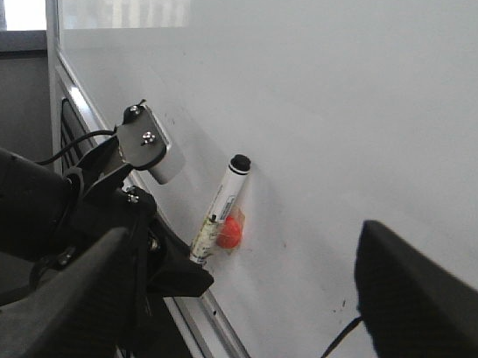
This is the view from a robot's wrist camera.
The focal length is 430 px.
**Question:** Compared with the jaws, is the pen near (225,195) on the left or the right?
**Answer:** Left.

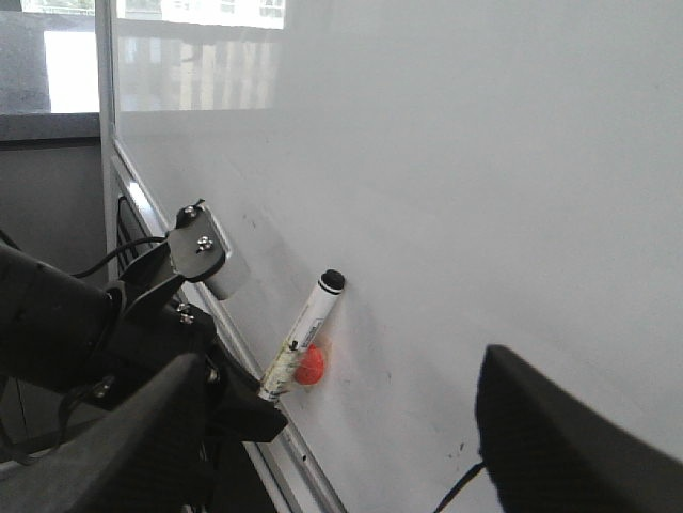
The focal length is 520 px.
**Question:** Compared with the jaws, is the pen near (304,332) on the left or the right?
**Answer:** Left.

